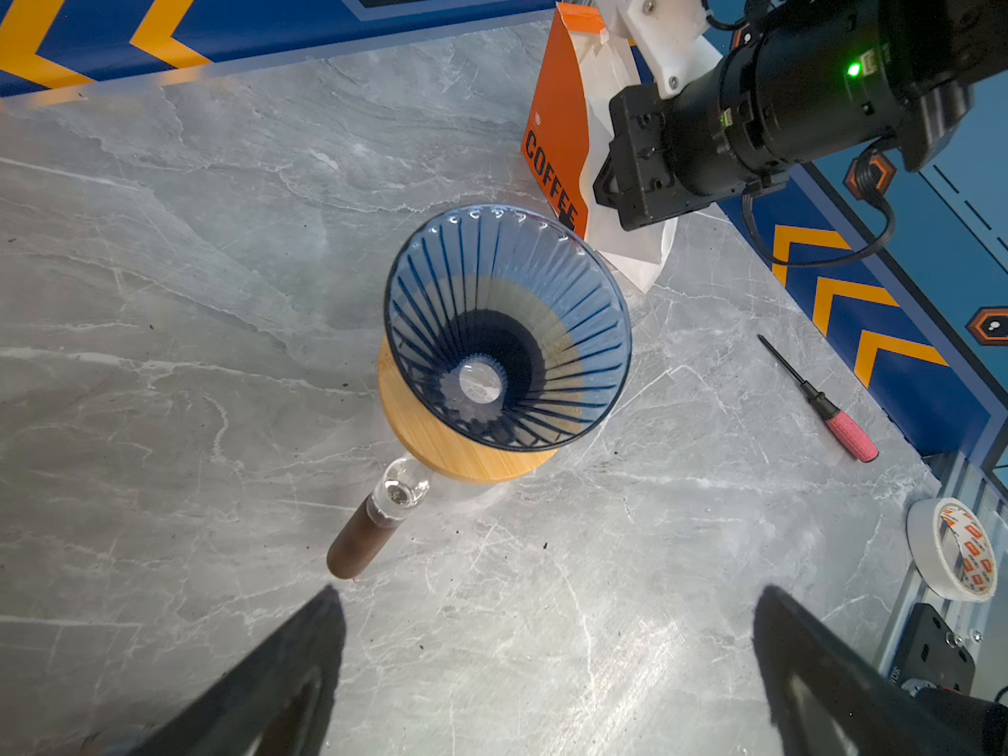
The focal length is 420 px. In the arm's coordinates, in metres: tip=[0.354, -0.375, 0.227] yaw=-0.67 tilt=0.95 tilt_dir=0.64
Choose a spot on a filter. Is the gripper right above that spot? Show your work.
Filter: at (506, 319)
Spot straight below the gripper: (435, 594)
Offset right in the picture ~ 0.006 m
Offset up in the picture ~ 0.117 m
Picture right, in the arm's axes = (cos(yaw), sin(yaw)) = (cos(-0.67), sin(-0.67)) = (0.784, -0.621)
Picture up, in the arm's axes = (-sin(yaw), cos(yaw)) = (0.621, 0.784)
Move = offset right * picture right + offset up * picture up = 0.006 * (0.784, -0.621) + 0.117 * (0.621, 0.784) = (0.077, 0.088) m
Goal = tip + move = (0.354, -0.375) + (0.077, 0.088) = (0.431, -0.287) m
Distance to move = sqrt(0.077**2 + 0.088**2) = 0.117 m
Lined up (within 0.02 m)? 0.117 >= 0.02, so no
